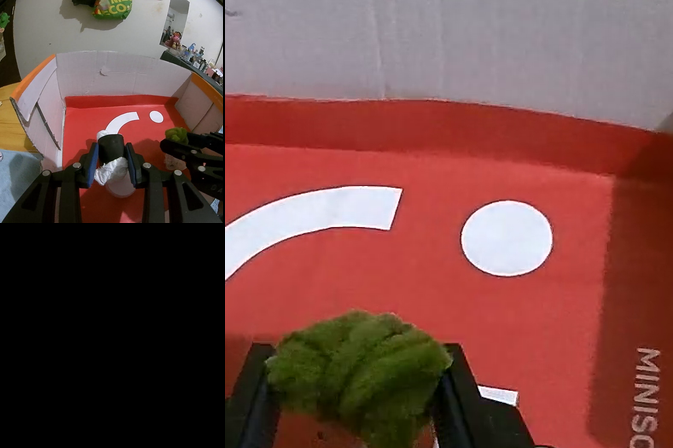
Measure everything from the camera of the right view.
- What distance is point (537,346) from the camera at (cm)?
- Around 16.3 cm.
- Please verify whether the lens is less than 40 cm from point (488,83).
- Yes
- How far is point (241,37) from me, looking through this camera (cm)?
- Maybe 18.5 cm.
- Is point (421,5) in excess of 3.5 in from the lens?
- Yes
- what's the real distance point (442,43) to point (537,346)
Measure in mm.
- 105 mm or so.
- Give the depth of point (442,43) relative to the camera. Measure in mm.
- About 176 mm.
